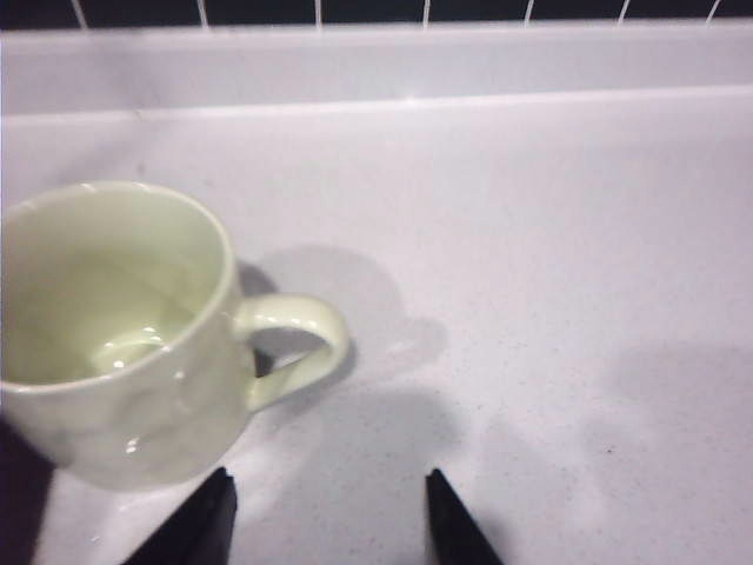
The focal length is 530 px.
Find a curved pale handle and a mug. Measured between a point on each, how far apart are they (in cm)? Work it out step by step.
Curved pale handle: at (310, 314), depth ≈ 19.0 cm
Mug: at (132, 385), depth ≈ 15.5 cm
Offset across the image ≈ 5.0 cm
Depth offset = 19.0 − 15.5 = 3.5 cm
Distance = √(offset across the image² + depth offset²) = √(5.0² + 3.5²) = 6.1 cm
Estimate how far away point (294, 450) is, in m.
0.230
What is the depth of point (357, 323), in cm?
27.7
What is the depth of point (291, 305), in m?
0.191
